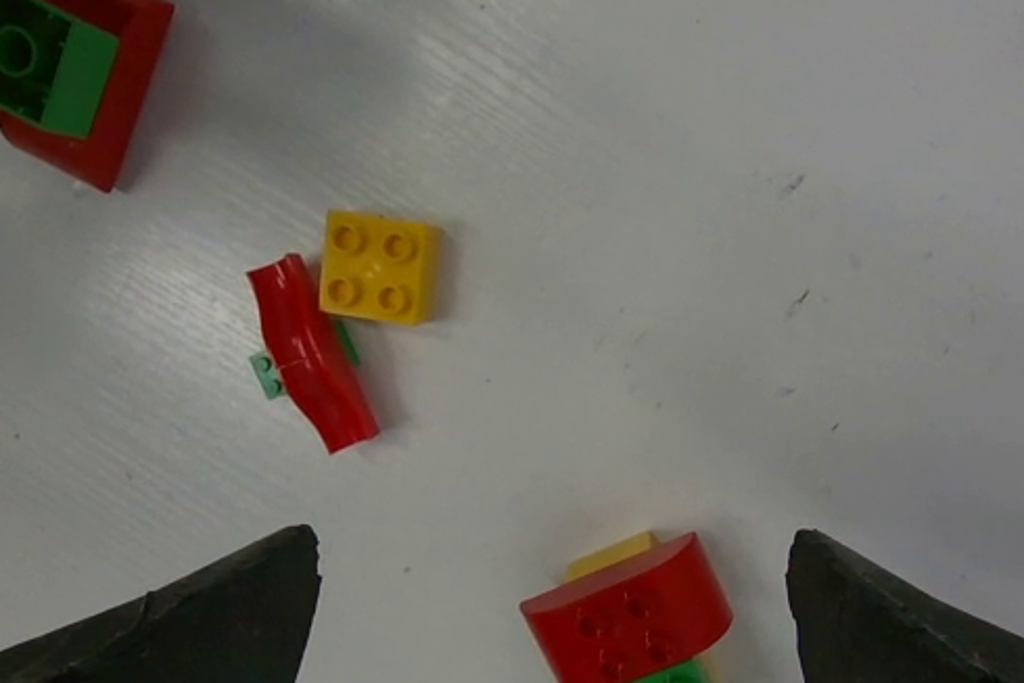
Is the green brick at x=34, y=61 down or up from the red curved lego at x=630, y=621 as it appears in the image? up
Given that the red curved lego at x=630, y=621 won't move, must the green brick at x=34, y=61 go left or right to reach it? right
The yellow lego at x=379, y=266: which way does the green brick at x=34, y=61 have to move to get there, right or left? right
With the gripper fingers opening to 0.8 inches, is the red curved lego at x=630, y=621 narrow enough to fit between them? nope
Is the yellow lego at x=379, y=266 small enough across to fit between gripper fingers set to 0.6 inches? nope
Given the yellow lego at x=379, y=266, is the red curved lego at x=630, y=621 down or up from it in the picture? down
